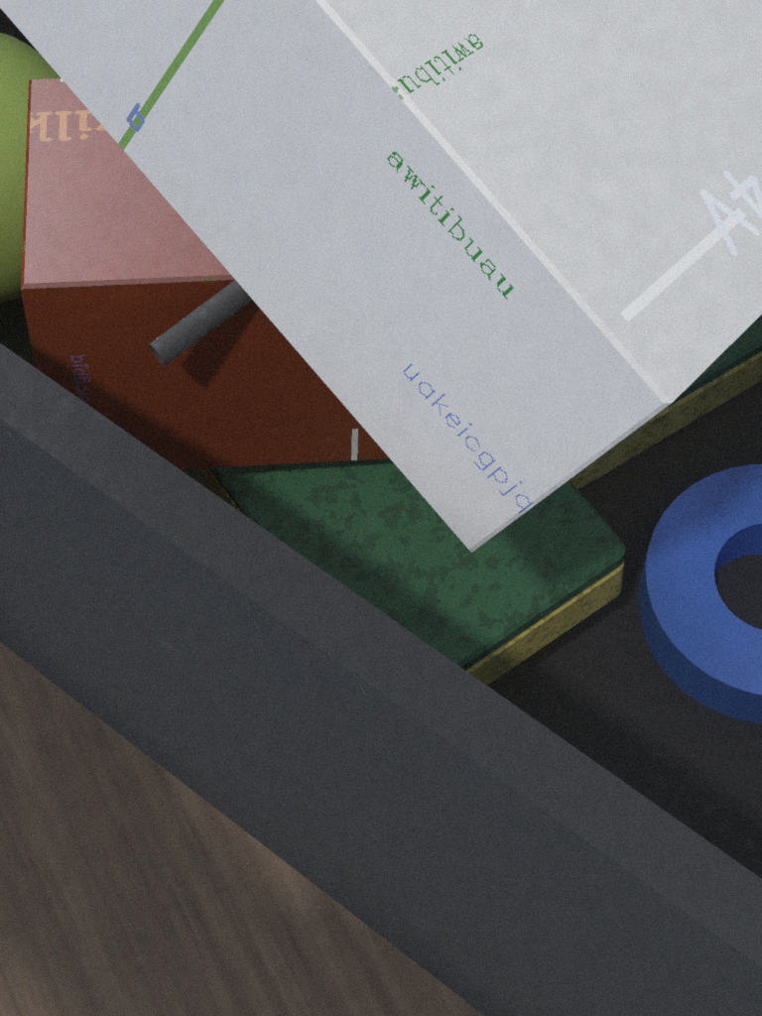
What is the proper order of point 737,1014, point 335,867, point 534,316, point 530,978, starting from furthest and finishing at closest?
point 335,867
point 530,978
point 737,1014
point 534,316

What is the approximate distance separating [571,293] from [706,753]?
0.749 ft

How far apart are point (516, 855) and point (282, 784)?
0.299 feet

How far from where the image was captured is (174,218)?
40.3 cm

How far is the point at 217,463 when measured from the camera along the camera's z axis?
0.446 meters

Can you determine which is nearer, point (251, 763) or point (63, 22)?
point (63, 22)

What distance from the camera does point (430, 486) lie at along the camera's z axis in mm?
320

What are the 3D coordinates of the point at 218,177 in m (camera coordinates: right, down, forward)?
(-0.028, -0.056, 0.311)

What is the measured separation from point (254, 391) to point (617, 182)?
0.149 metres

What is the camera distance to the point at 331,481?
0.460 m

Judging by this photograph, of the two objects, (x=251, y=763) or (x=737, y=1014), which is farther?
(x=251, y=763)

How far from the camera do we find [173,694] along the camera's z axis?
1.344 feet

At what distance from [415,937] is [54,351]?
162 millimetres

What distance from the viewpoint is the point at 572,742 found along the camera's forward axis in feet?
1.573

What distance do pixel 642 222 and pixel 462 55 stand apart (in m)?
0.039

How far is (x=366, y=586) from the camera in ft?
1.462

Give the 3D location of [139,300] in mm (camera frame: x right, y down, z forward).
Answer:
(-52, -45, 396)

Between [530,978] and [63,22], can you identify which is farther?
[530,978]

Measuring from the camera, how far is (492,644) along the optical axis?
1.434ft

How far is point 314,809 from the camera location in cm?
40.4

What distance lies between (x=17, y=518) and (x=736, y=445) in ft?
0.739

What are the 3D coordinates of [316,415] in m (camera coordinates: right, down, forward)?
(-0.015, -0.022, 0.434)

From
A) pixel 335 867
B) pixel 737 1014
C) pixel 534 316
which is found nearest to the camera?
pixel 534 316
